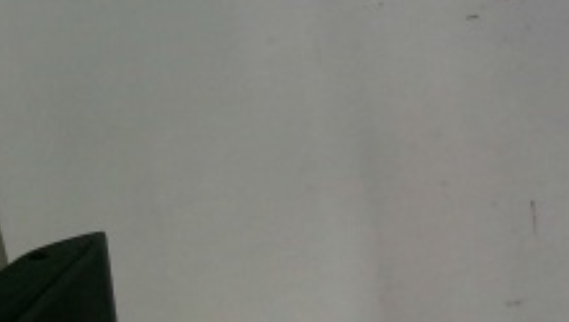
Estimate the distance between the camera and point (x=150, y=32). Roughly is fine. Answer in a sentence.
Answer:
In this image, the depth of point (x=150, y=32) is roughly 254 mm.
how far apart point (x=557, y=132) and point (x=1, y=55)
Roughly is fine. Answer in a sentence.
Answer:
The Euclidean distance from point (x=557, y=132) to point (x=1, y=55) measures 246 mm.
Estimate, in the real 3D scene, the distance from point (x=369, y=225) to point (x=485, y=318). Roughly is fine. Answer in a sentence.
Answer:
As the crow flies, point (x=369, y=225) to point (x=485, y=318) is 67 mm.
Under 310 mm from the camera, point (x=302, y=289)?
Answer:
yes
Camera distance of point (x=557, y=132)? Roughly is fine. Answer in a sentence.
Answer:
The z-distance from the camera to point (x=557, y=132) is 235 mm.
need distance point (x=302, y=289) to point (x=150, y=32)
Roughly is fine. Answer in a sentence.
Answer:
Taking depth into account, point (x=302, y=289) and point (x=150, y=32) are 131 mm apart.
